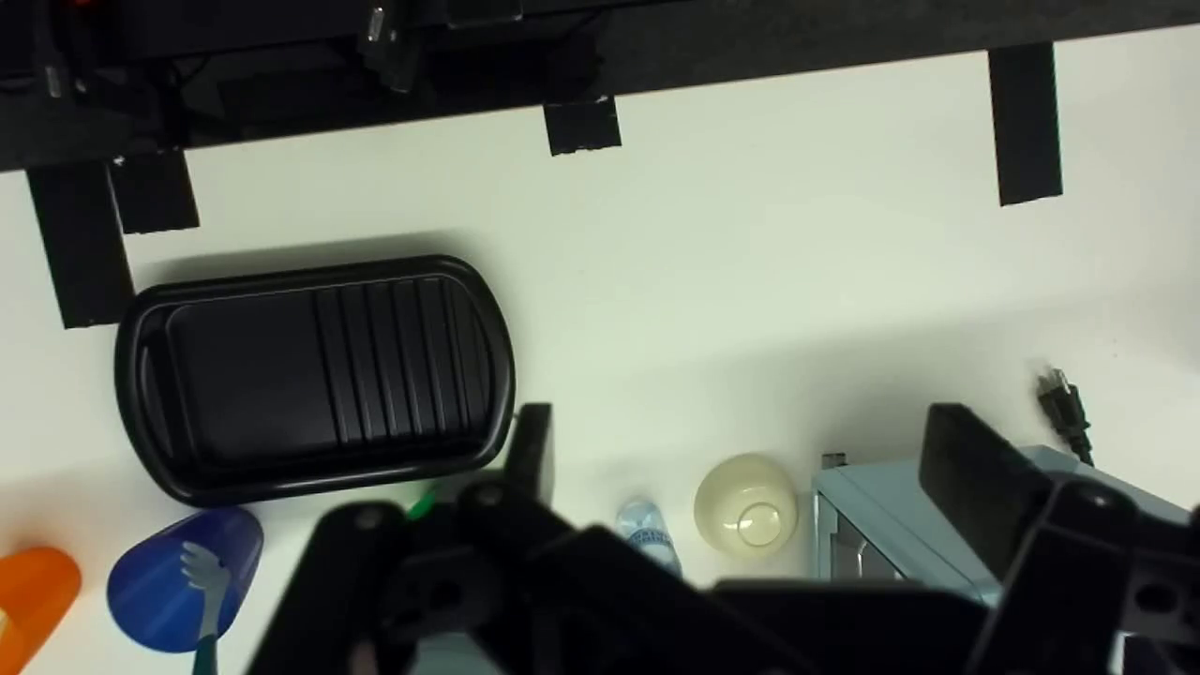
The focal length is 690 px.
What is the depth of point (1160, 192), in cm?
52.8
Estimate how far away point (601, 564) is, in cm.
9.1
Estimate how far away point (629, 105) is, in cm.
47.9
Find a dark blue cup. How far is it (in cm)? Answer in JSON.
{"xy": [155, 594], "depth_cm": 45.7}
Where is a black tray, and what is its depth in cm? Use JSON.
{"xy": [314, 375], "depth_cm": 48.6}
